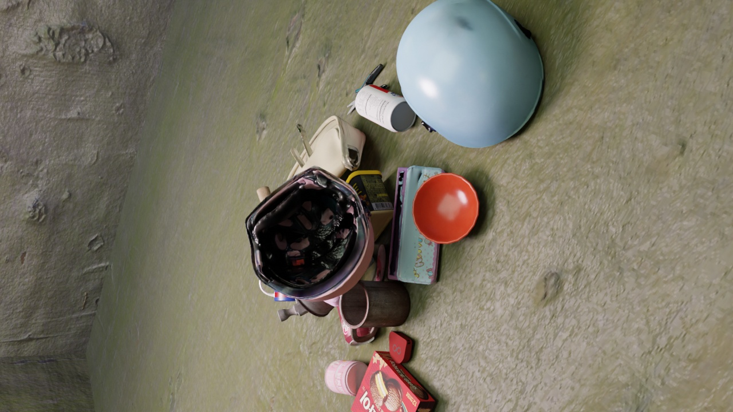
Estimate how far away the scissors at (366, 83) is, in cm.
116.8
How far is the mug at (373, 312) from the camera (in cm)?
99.8
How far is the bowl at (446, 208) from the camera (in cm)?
90.5
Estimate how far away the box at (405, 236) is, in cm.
98.0
